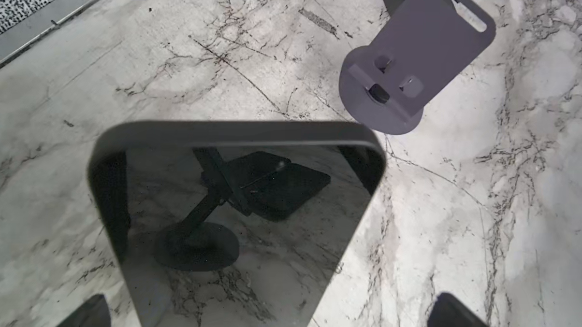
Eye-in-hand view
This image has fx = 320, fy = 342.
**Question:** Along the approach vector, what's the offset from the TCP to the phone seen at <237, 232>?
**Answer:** 8 millimetres

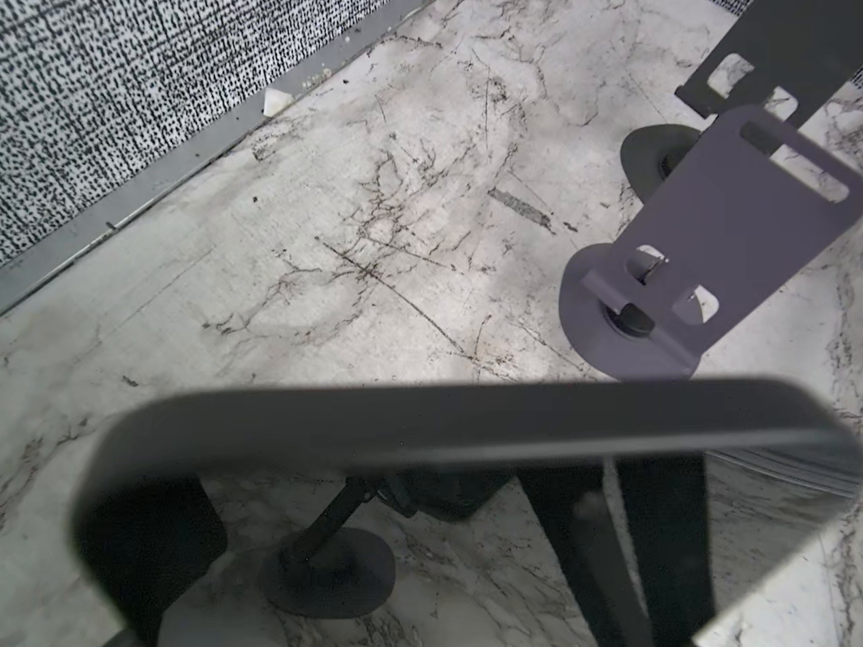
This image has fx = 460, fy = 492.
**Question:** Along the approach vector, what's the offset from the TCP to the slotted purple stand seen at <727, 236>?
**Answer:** 122 millimetres

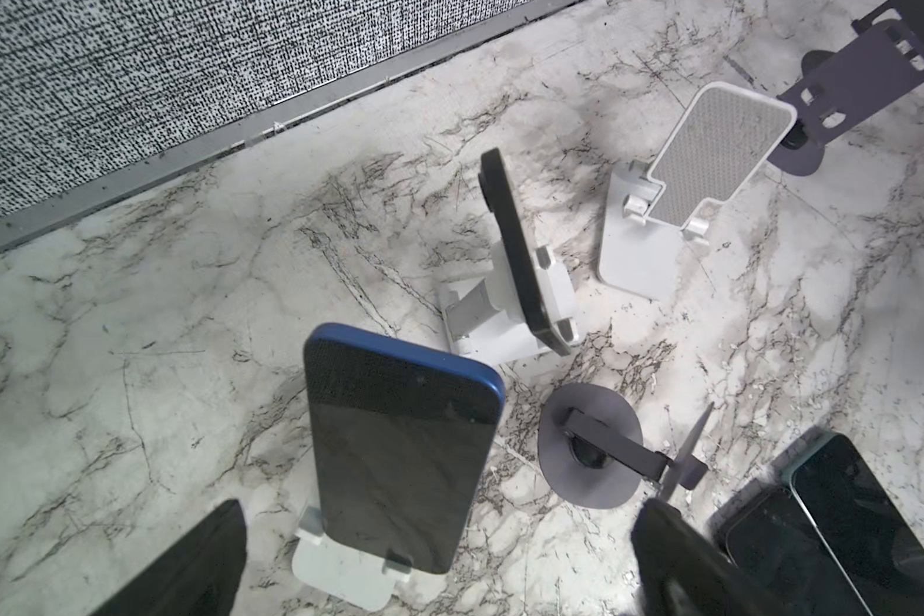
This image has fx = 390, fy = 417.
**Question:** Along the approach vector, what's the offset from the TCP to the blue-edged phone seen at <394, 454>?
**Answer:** 52 millimetres

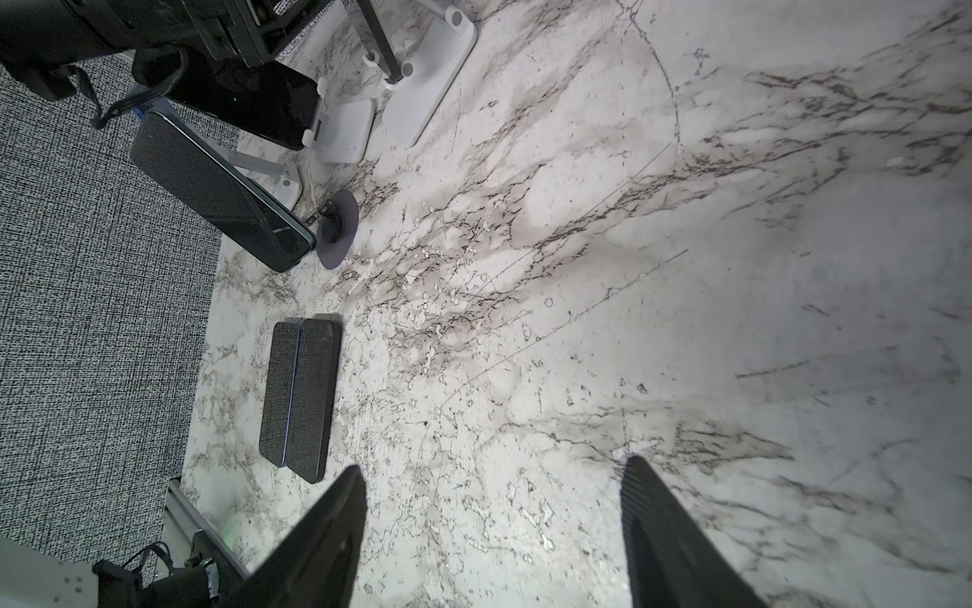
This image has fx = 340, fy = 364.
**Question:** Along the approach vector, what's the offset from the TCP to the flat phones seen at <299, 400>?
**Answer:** 215 millimetres

